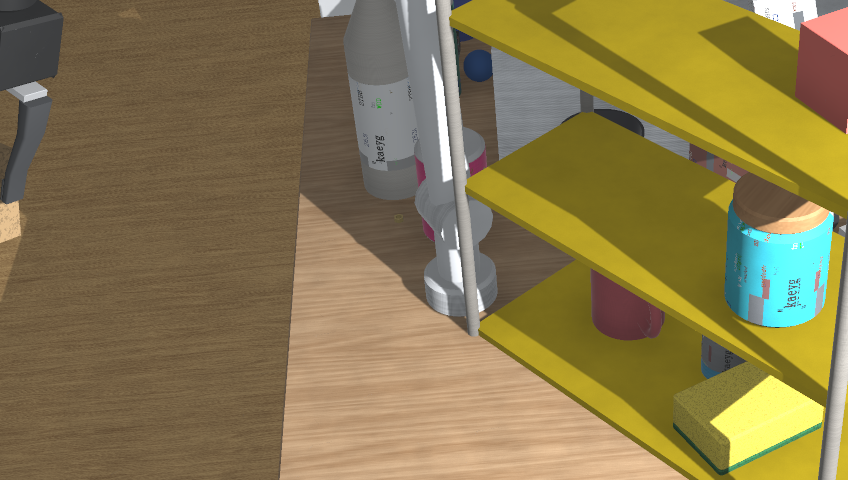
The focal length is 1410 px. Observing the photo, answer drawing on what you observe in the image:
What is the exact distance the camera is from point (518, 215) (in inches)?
48.57

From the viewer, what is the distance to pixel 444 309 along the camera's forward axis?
4.611ft

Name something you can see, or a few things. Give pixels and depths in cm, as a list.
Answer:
- jar (775, 254): 103.9 cm

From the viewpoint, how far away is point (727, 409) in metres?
1.21

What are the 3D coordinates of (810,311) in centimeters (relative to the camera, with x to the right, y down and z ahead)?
(29.5, 5.5, 107.9)

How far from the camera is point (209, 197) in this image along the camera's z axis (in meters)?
3.01

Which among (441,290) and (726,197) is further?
(441,290)

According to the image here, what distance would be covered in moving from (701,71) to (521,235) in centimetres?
46.6

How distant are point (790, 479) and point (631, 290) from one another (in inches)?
8.58

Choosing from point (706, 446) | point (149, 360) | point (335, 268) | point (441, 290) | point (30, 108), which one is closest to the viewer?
point (30, 108)

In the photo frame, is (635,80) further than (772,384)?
No

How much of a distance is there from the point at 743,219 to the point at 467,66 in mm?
744

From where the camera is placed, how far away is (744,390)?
1.22 m

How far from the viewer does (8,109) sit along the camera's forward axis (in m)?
3.37

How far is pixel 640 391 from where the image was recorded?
1292 mm

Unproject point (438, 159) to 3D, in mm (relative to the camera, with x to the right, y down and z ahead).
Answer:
(13, -74, 1307)

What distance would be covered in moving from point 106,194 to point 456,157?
193.3 centimetres

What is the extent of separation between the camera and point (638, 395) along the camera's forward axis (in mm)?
1288
